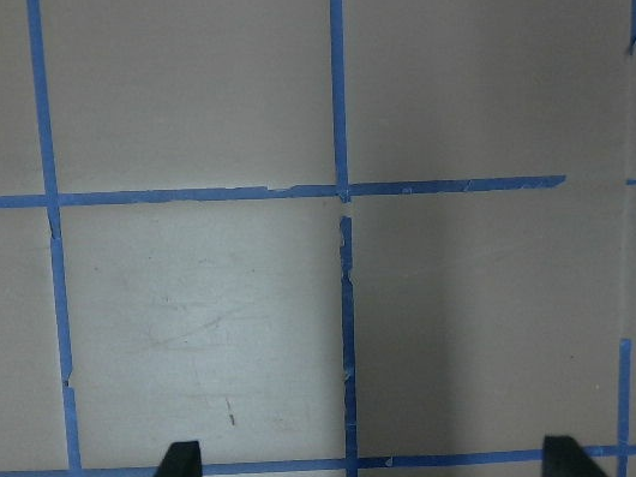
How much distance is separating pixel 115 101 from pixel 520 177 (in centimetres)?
33.8

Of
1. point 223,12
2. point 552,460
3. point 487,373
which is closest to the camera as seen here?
point 552,460

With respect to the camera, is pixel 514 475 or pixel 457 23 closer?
pixel 457 23

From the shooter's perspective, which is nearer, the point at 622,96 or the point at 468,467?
the point at 622,96

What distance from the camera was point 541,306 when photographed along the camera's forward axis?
0.47m

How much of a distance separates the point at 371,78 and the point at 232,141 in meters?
0.12

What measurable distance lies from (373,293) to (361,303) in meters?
0.01

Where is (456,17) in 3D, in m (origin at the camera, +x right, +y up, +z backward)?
(0.112, 0.178, -0.451)

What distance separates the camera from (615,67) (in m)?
0.46

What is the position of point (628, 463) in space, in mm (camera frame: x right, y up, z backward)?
(278, -201, -489)

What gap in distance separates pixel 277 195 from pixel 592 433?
1.137ft

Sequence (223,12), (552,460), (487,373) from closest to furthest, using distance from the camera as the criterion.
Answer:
1. (552,460)
2. (223,12)
3. (487,373)

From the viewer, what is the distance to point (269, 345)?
0.48 m

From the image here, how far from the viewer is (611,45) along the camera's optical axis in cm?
45.4

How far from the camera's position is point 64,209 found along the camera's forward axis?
46.4 cm

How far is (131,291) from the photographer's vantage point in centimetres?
47.1

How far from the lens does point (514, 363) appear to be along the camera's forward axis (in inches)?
18.87

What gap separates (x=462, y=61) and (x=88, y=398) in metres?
0.42

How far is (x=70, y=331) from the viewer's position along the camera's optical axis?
0.47 m

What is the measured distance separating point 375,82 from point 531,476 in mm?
370

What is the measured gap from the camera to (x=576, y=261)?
471mm

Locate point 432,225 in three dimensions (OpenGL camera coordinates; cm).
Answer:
(9.6, 1.1, -46.7)

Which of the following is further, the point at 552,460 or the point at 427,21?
the point at 427,21
